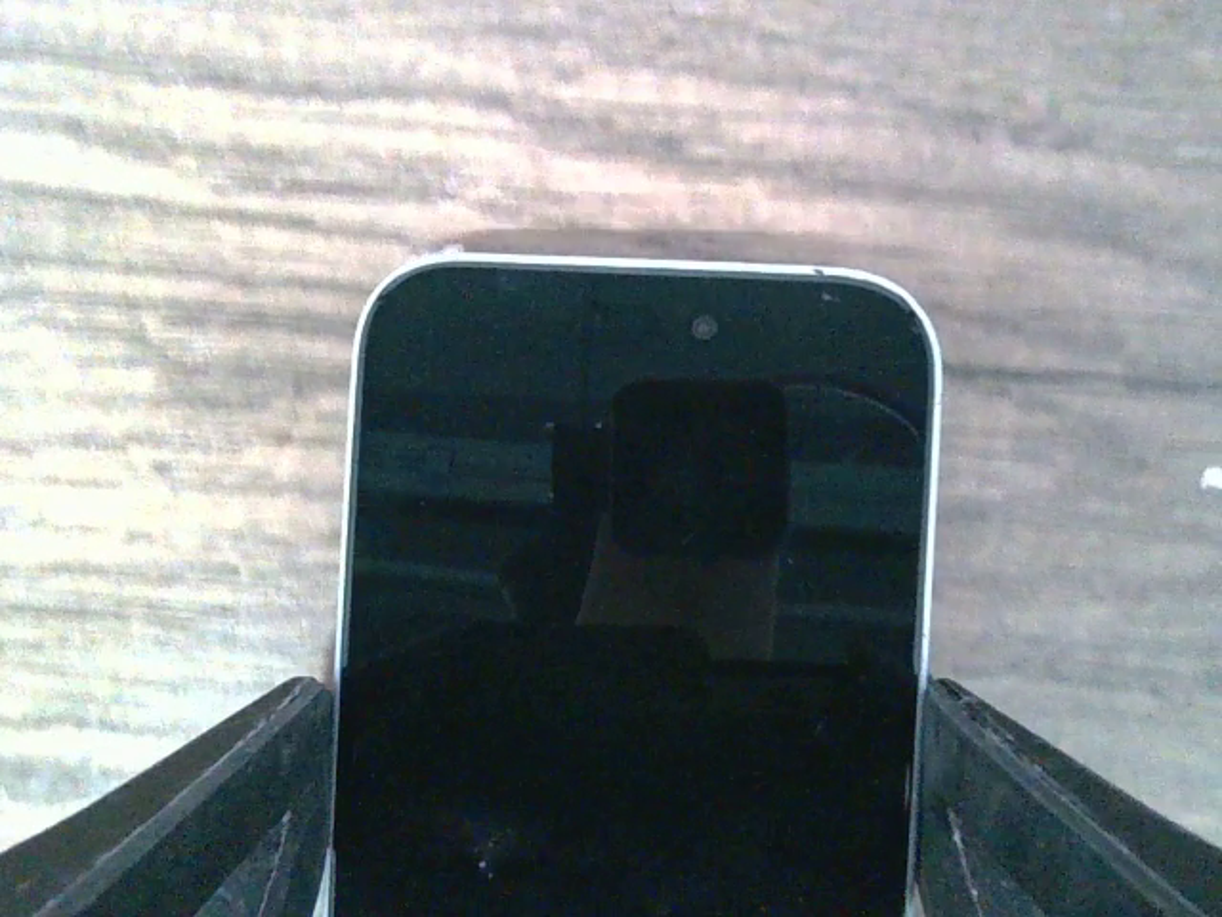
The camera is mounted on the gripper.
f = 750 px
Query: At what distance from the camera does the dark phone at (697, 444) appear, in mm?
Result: 90
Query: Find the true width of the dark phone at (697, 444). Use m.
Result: 0.021
